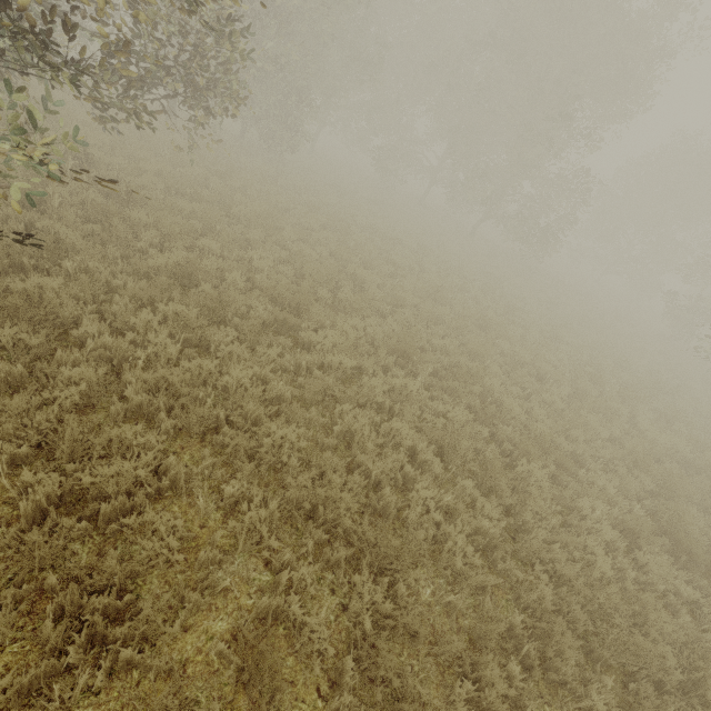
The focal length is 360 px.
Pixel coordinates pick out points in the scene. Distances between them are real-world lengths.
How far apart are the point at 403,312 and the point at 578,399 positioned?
5.44 meters

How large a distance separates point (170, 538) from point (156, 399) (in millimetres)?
2264

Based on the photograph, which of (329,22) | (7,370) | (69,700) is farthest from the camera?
(329,22)

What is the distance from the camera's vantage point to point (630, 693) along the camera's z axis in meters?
4.12

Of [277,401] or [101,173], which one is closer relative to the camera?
[277,401]

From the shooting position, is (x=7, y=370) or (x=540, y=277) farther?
(x=540, y=277)

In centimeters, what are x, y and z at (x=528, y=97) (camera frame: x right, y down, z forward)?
(918, -1373, 1889)

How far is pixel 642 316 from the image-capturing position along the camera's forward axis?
92.1 ft

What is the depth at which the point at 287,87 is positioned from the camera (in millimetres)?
16703

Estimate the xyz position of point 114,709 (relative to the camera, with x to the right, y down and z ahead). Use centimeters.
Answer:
(-178, 261, 263)

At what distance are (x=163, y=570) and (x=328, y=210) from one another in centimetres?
1516

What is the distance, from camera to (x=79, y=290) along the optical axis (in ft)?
18.5

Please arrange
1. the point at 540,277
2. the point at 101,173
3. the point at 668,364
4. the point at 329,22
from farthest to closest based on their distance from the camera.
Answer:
the point at 540,277 → the point at 668,364 → the point at 329,22 → the point at 101,173

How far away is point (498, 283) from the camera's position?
17.1 m

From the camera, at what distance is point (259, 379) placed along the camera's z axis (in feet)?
19.0

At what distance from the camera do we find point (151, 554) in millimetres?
3197

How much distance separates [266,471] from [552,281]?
24776mm

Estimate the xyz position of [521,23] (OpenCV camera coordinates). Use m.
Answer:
(8.53, -17.04, 18.27)

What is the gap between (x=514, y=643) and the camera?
13.3ft

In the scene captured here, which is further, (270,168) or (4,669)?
(270,168)

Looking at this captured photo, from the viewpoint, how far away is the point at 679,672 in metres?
4.21

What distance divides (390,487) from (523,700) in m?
2.47
